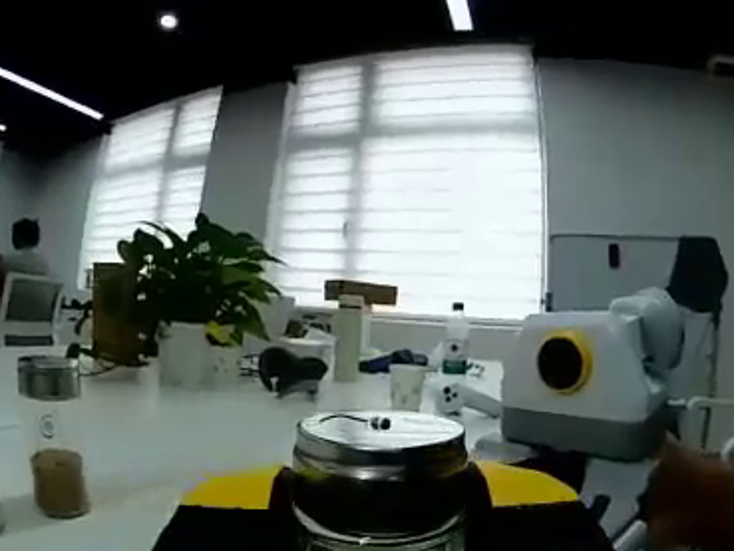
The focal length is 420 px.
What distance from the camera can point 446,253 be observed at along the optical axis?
2.310 m

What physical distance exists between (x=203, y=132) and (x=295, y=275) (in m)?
1.522

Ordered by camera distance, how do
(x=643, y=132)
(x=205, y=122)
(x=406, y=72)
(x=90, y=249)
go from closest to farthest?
(x=643, y=132) < (x=406, y=72) < (x=205, y=122) < (x=90, y=249)

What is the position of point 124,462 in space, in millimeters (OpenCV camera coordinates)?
(-261, 197, 359)

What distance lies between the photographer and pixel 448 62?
7.984ft

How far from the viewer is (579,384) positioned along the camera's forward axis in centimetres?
15.6

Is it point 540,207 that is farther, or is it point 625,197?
point 540,207

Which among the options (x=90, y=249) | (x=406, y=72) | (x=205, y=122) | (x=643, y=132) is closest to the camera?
(x=643, y=132)

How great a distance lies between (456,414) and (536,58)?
2.283 m

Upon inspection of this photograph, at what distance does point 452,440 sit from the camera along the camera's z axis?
0.096 metres

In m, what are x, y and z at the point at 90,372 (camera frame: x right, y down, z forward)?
(-0.590, 0.203, 0.730)

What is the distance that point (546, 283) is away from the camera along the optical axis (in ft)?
6.138

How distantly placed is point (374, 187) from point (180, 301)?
1.836 m

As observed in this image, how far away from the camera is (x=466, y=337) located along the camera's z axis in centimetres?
104.3

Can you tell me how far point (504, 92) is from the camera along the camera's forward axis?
2.283 m

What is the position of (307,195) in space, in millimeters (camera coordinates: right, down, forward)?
(-389, -517, 2666)

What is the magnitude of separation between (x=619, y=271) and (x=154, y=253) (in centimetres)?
188.9

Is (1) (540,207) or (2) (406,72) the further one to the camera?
(2) (406,72)

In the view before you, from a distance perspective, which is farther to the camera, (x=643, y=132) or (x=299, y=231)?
(x=299, y=231)

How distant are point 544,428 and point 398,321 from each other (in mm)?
2151

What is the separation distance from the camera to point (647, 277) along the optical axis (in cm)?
166.5

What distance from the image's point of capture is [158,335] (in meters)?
0.806

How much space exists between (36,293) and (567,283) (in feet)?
9.393
